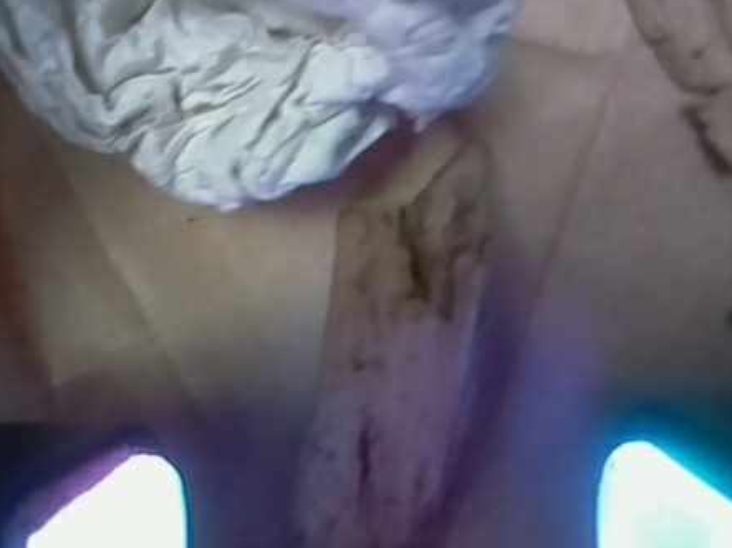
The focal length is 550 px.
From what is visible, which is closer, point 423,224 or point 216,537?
point 423,224

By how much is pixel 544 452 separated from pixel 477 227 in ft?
0.12

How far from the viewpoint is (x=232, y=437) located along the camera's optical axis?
0.300 feet

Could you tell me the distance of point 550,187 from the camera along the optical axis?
0.243ft

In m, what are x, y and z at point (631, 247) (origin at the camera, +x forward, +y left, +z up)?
(0.074, -0.036, 0.004)

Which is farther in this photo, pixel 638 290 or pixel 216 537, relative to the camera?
pixel 216 537

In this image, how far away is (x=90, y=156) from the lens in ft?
0.28

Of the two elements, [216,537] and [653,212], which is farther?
[216,537]

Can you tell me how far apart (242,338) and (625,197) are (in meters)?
0.06

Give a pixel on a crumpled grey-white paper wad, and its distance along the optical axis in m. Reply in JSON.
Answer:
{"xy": [226, 10], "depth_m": 0.056}

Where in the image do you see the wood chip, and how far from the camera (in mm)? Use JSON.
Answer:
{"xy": [403, 376], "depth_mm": 70}

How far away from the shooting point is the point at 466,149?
0.07 m

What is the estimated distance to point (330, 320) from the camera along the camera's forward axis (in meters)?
0.08

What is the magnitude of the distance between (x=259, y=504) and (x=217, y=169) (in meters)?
0.06

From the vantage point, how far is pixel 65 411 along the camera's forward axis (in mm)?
89

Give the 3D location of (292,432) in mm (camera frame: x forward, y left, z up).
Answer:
(89, 12, -26)

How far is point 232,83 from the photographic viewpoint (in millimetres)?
58

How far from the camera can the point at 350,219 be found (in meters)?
0.08
